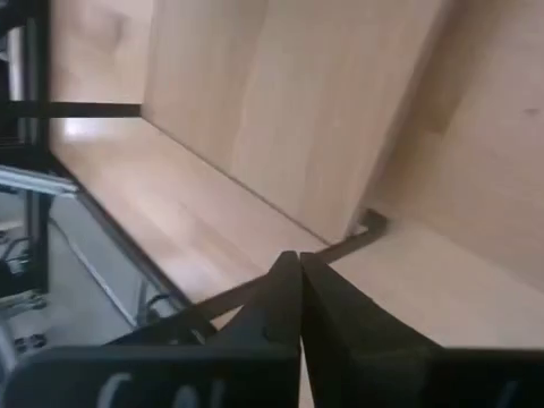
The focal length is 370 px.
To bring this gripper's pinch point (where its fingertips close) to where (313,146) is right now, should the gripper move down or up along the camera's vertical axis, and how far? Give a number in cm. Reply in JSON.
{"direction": "up", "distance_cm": 4.8}

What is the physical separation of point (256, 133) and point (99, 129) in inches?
12.45

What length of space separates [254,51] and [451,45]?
102mm

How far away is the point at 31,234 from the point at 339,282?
2.430 ft

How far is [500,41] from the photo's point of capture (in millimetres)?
164

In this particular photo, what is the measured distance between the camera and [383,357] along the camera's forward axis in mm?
50

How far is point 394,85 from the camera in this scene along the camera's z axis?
0.527ft

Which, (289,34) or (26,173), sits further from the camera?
(26,173)

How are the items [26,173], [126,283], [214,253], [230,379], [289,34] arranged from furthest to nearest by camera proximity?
[26,173] > [126,283] > [214,253] > [289,34] > [230,379]

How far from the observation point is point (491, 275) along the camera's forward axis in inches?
7.24

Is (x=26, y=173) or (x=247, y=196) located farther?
(x=26, y=173)

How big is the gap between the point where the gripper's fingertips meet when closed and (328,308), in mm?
37

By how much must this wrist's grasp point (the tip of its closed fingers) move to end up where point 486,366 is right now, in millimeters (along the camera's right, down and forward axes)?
(12, -2, -73)

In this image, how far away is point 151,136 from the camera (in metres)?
0.376

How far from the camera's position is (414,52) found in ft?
0.502

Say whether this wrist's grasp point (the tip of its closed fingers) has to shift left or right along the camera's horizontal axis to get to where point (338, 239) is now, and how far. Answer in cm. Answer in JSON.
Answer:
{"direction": "right", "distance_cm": 2.6}

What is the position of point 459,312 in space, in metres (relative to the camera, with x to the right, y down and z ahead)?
(0.099, 0.057, 0.197)

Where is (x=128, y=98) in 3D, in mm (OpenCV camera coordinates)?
(-152, -112, 392)

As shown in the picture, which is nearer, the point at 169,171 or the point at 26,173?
the point at 169,171

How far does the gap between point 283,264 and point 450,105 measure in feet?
0.451

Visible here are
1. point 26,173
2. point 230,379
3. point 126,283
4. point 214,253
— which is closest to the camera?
point 230,379

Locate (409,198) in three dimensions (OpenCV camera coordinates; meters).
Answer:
(0.075, -0.003, 0.204)

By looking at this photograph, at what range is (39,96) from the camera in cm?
54.7

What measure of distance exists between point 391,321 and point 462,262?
14.8cm

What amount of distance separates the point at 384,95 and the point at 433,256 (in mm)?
92

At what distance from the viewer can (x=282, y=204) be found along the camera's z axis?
21.4 centimetres

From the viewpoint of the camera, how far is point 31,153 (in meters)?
0.572
